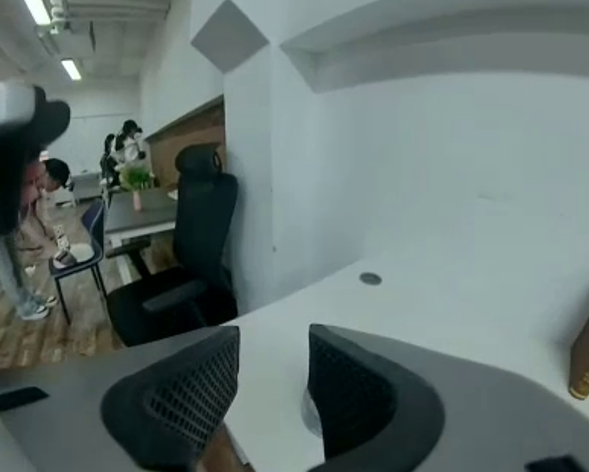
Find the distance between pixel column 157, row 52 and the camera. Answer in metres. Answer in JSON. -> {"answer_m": 2.098}
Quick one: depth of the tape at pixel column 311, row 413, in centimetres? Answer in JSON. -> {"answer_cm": 31.6}
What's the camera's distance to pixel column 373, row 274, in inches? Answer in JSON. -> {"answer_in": 26.8}
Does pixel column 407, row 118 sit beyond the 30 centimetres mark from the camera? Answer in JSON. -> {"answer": true}
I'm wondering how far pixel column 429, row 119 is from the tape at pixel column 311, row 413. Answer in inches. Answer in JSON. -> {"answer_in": 26.4}
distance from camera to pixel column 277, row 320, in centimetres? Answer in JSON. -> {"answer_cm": 50.3}
